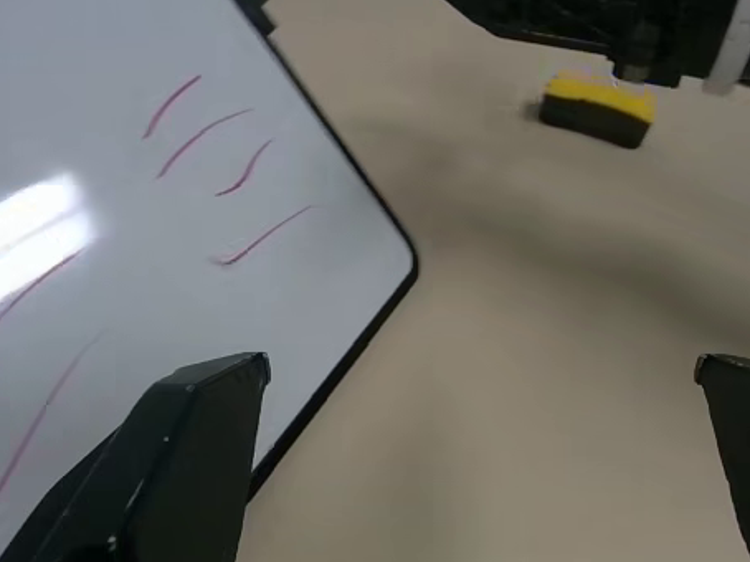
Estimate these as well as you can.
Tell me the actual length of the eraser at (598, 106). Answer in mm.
73 mm.
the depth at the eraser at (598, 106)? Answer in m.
0.43 m.
